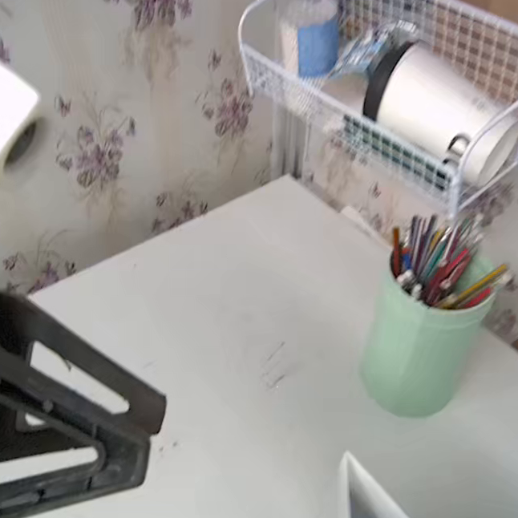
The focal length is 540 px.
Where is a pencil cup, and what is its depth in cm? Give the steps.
Pixel: (419, 342)
Opposite edges: (368, 335), (465, 361)
Span in the image = sqrt((465 - 368)^2 + (361 - 335)^2) = 100 px
True span ≈ 9.6 cm
Distance from the camera = focal length * true span / span in the image = 540 * 9.6 / 100 = 51.8 cm
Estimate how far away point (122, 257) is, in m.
0.753
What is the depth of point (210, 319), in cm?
68.2
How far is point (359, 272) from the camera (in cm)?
73.9
